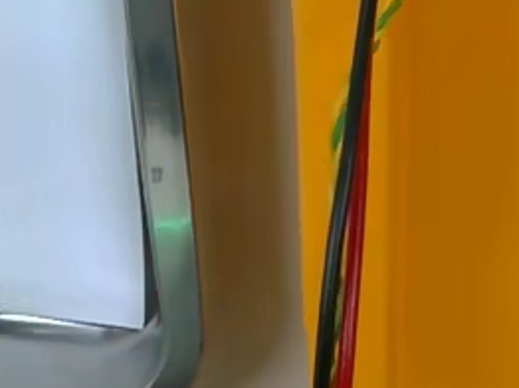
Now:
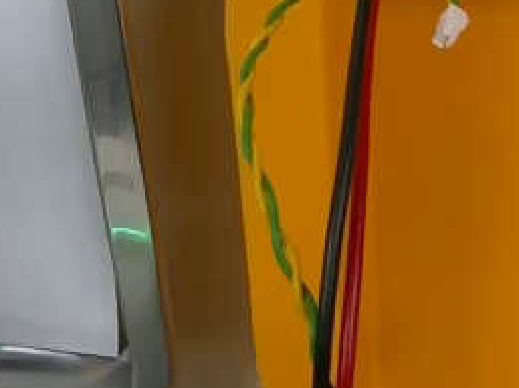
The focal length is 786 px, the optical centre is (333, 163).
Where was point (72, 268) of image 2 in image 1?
[100, 238]
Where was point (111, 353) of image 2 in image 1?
[137, 324]
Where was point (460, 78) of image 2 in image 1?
[497, 55]
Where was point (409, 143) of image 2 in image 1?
[443, 119]
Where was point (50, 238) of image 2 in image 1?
[79, 207]
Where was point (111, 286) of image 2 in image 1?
[139, 257]
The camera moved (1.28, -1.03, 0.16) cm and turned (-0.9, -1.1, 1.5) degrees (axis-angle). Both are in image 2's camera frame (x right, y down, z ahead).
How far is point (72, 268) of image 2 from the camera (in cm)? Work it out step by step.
In image 1: (100, 238)
Lens distortion: small
Without the rotation = (100, 238) rotated by (0.9, 1.1, -1.5) degrees = (119, 231)
Disparity in x = 119 - 72 = 47 px
Pixels from centre = 119 - 333 = -214 px
Depth = (focal length × move right - pixels from centre × move ahead) / disparity = (786 × 1.28 - (-214) × 0.16) / 47 = (1006.08 - (-34.24)) / 47 = 1040.32 / 47 = 22.1 cm
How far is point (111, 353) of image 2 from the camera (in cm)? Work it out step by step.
In image 1: (137, 324)
Lens distortion: small
Without the rotation = (137, 324) rotated by (0.9, 1.1, -1.5) degrees = (158, 315)
Disparity in x = 158 - 111 = 47 px
Pixels from centre = 158 - 333 = -175 px
Depth = (focal length × move right - pixels from centre × move ahead) / disparity = (786 × 1.28 - (-175) × 0.16) / 47 = (1006.08 - (-28)) / 47 = 1034.08 / 47 = 22.0 cm
